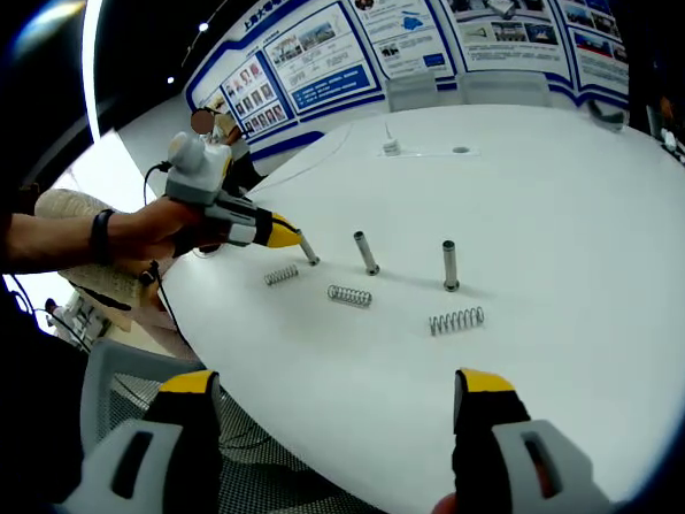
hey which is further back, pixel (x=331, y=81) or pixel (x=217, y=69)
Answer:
Pixel (x=217, y=69).
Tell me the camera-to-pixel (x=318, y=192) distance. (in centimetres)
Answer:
54.3 centimetres.
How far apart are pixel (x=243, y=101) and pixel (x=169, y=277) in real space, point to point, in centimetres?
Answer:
334.5 centimetres.
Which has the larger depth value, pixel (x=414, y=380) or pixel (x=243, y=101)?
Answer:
Pixel (x=243, y=101).
